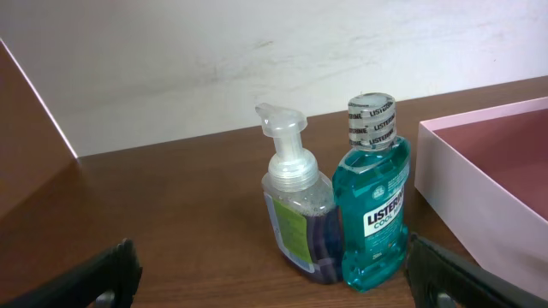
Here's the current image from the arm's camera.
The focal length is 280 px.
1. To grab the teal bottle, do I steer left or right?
right
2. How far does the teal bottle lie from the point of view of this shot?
about 197 millimeters
